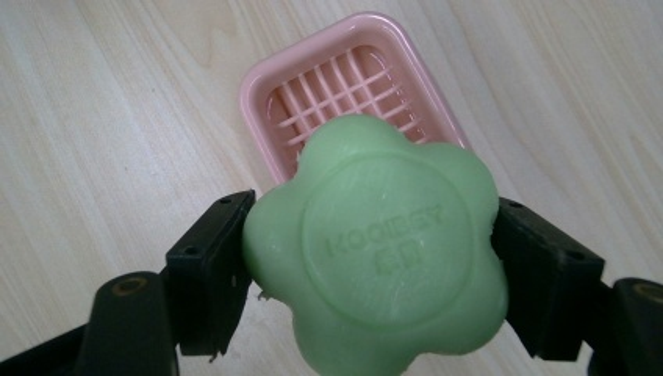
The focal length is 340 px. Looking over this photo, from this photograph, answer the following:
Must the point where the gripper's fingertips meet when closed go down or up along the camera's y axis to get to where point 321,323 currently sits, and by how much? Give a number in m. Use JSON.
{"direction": "down", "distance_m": 0.021}

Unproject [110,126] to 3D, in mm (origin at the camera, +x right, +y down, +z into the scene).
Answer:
(-122, -34, 187)

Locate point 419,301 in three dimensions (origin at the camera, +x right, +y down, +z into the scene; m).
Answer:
(0.018, 0.023, 0.067)

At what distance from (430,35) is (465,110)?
0.149 ft

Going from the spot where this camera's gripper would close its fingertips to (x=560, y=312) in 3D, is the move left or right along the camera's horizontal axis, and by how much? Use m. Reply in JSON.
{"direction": "right", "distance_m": 0.036}

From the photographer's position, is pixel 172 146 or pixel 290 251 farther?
pixel 172 146

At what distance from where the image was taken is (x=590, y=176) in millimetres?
184

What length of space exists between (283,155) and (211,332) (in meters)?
0.098

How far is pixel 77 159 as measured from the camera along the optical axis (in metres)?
0.186

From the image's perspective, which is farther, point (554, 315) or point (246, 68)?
point (246, 68)

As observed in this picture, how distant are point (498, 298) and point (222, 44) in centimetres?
18.2

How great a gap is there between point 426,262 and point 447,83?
0.145m

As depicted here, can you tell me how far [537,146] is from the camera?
0.605 feet

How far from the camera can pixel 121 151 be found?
187 millimetres

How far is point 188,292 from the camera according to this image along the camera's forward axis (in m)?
0.066

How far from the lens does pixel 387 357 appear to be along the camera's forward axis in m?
0.068

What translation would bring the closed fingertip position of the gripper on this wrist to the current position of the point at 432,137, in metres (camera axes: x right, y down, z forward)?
(0.040, -0.031, 0.050)

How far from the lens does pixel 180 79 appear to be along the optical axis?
0.616ft

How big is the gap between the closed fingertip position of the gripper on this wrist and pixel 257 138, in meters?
0.066

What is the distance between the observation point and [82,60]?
188 mm

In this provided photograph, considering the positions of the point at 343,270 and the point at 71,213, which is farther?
the point at 71,213

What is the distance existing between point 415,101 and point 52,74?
0.198 meters

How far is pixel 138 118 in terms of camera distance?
18.7cm

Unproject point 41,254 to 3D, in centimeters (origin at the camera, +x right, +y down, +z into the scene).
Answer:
(-15.9, 3.7, 18.5)
